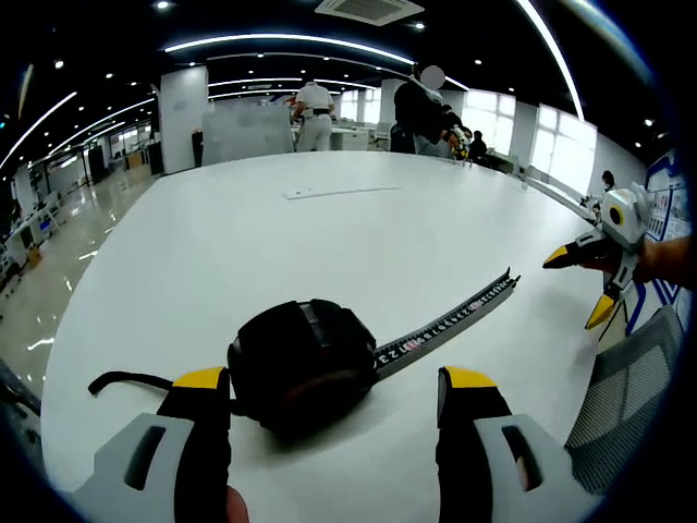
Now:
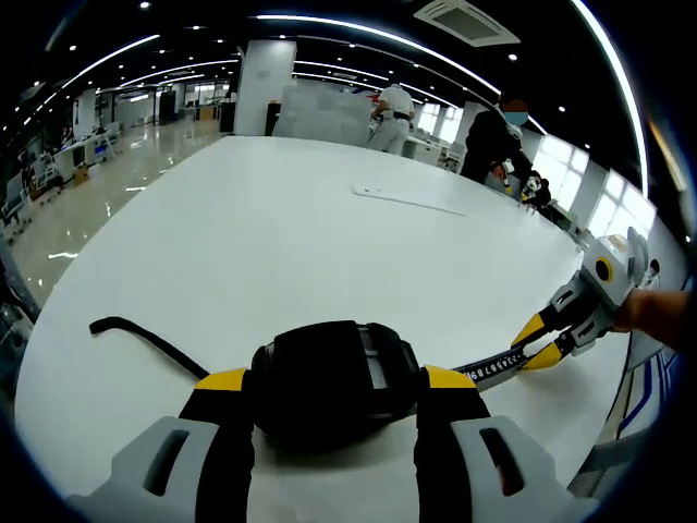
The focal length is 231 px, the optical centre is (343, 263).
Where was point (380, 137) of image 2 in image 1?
[306, 138]
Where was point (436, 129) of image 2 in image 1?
[359, 114]
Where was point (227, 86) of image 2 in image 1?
[148, 127]
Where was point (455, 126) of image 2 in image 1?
[377, 107]
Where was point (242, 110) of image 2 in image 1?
[168, 148]
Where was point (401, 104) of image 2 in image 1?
[318, 100]
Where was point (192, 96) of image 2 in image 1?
[118, 146]
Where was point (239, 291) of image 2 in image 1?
[207, 318]
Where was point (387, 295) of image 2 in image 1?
[340, 282]
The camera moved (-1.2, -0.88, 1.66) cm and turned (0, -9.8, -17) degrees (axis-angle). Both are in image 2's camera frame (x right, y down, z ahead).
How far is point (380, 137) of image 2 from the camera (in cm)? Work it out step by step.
Same point in image 1: (306, 138)
Lens distortion: too large to triangulate
Depth by eye ≈ 219.5 cm
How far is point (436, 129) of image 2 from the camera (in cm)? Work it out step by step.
Same point in image 1: (359, 114)
Lens distortion: too large to triangulate
Depth by eye ≈ 524.7 cm
